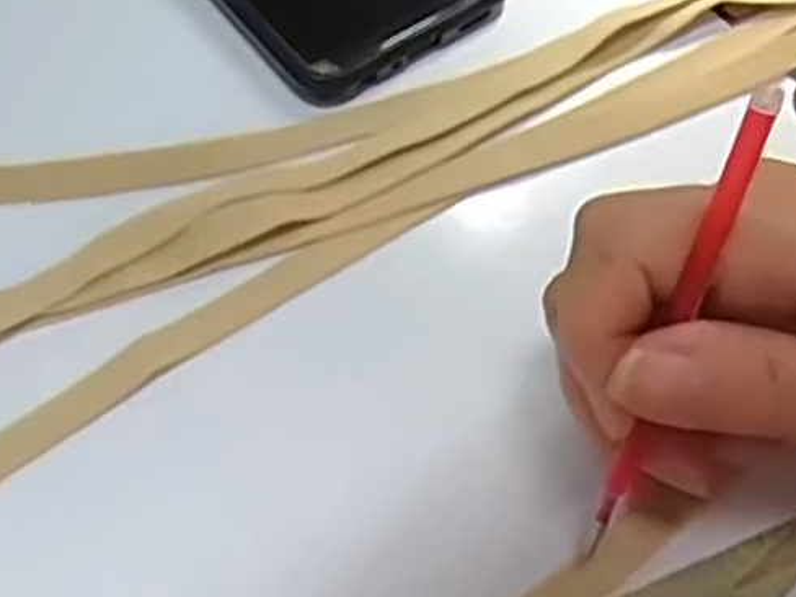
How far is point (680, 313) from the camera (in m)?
0.216
